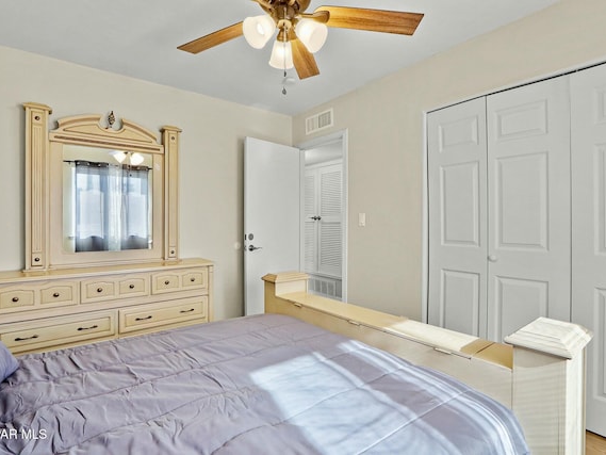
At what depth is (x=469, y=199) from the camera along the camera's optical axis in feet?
7.83

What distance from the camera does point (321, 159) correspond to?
5.21m

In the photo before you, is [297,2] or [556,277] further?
[556,277]

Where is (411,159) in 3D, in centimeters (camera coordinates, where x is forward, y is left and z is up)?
(274, -89, 56)

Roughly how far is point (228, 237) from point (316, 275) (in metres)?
2.20

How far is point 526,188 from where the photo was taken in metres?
2.09

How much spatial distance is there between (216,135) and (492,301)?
115 inches

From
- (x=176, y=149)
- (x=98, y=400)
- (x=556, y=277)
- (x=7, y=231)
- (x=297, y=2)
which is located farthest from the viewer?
(x=176, y=149)

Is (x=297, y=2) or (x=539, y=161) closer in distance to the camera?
(x=297, y=2)

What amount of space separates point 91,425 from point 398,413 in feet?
2.76

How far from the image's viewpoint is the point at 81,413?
97cm

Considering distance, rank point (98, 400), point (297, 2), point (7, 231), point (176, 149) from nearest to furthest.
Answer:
1. point (98, 400)
2. point (297, 2)
3. point (7, 231)
4. point (176, 149)

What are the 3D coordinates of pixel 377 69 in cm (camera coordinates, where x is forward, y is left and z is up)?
(280, -63, 132)

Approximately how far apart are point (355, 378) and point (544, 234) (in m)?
1.62

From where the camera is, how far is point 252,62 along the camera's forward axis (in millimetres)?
2711

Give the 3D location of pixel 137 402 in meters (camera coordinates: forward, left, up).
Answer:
(1.05, 0.50, -0.53)

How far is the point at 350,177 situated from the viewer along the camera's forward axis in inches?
129

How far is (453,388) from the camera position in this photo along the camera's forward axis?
1110 millimetres

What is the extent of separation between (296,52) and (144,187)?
1.94 m

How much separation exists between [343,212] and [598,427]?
91.8 inches

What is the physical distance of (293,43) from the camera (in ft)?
6.02

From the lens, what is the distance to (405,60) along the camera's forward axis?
2.63 meters

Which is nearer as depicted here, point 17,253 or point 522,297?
point 522,297
